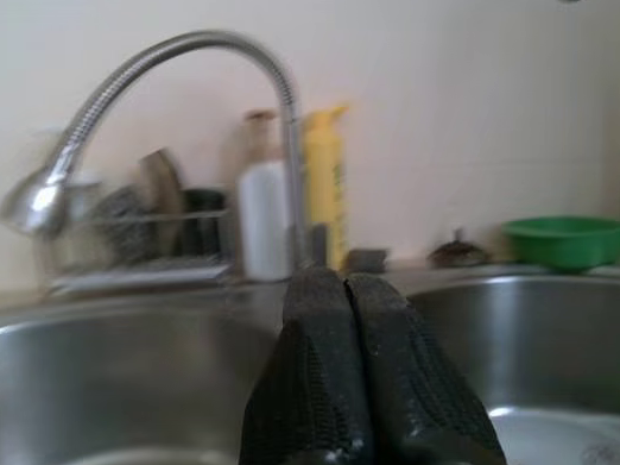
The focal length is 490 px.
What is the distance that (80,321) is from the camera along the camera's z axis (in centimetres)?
47.6

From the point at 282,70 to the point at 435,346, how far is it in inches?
16.14

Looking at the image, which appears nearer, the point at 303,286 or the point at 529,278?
the point at 303,286

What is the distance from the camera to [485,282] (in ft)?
1.696

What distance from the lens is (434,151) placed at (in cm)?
59.4

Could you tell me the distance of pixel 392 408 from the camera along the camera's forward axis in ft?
0.197

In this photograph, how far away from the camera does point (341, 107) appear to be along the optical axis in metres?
0.566

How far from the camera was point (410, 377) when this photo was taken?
2.45 inches

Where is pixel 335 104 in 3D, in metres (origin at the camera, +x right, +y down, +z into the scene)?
(0.029, -0.150, 0.567)

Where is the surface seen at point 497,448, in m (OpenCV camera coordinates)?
(0.024, 0.027, 0.060)

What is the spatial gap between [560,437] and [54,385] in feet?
1.570

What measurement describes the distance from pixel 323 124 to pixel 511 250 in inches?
10.62

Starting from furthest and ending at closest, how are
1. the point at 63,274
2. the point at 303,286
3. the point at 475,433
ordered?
the point at 63,274, the point at 303,286, the point at 475,433

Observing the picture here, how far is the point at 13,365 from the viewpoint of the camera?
0.446 metres

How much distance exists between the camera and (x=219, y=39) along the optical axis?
1.338 feet

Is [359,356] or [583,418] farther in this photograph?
[583,418]

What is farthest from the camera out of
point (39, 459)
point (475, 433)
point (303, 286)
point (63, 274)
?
point (63, 274)

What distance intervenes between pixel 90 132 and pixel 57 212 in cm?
6.3

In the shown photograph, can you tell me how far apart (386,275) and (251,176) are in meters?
0.190

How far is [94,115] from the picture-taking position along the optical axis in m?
0.342

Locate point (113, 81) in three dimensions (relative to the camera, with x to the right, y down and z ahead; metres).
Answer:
(-0.143, -0.109, 0.351)

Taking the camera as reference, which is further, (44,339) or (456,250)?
(456,250)
